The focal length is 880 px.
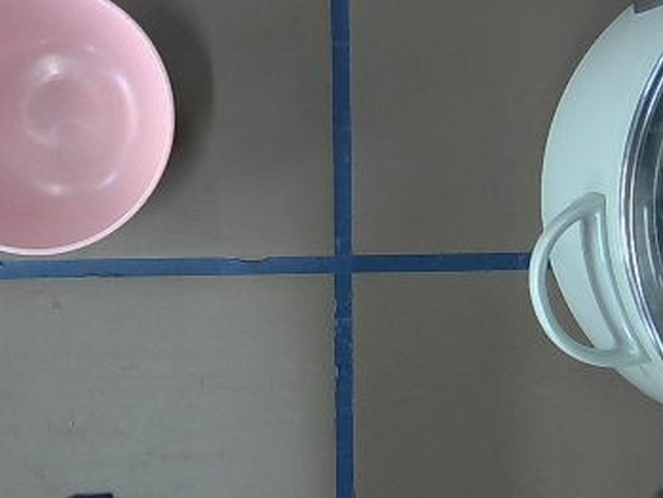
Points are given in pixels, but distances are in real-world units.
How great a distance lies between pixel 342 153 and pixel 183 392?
15.9 cm

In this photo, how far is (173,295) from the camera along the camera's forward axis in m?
0.49

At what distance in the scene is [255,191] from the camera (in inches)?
18.97

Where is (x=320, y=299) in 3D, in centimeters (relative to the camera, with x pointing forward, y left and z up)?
(48.9, 0.6, -2.8)

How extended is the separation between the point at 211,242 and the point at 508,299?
6.57 inches

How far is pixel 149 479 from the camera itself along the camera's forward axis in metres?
0.50

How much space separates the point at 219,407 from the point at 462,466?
0.457 ft

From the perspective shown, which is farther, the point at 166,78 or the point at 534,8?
the point at 534,8

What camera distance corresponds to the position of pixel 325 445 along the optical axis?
49.7 centimetres

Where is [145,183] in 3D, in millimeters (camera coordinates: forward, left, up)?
(435, 93, 33)

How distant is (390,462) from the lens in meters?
0.50

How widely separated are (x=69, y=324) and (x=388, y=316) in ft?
0.58

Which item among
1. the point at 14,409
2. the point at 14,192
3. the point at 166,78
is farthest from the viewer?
the point at 14,409

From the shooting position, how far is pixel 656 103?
36.1 cm

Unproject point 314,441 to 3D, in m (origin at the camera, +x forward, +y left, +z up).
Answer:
(0.497, 0.010, -0.107)

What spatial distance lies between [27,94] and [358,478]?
0.28 metres

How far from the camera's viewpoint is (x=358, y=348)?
1.615ft

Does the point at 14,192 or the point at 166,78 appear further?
the point at 14,192

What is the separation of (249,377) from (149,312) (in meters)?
0.07

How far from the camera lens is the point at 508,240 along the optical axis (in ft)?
1.60

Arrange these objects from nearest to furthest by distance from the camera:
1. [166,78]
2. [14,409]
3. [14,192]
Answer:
1. [166,78]
2. [14,192]
3. [14,409]

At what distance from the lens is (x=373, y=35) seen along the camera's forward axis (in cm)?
47.5
